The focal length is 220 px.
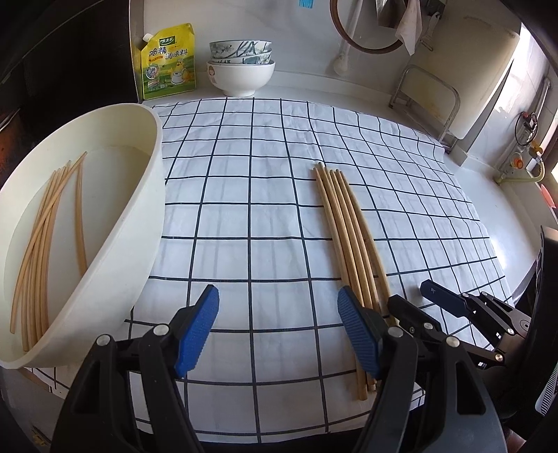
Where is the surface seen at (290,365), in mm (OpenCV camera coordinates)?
(8, 92, 130)

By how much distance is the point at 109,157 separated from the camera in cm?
18.7

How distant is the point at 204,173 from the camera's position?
22.2 centimetres

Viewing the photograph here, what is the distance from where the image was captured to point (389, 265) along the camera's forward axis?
0.187 metres

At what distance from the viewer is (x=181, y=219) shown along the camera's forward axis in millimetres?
185

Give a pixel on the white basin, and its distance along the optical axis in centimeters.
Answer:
[140,222], 10.4 centimeters

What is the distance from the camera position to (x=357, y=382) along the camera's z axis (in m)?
0.125

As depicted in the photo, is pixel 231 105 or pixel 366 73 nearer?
pixel 231 105

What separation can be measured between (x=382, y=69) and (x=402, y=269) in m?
0.557

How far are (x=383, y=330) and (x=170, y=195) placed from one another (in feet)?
0.708

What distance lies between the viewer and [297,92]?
419mm

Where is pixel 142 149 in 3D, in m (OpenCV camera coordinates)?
(-0.157, -0.097, 0.195)

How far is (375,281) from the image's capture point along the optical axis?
0.568 ft

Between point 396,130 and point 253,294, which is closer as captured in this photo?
point 253,294

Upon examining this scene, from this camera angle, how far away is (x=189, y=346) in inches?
2.84

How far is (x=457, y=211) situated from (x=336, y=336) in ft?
0.987

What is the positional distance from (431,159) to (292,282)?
411 millimetres

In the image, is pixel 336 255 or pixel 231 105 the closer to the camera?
pixel 336 255
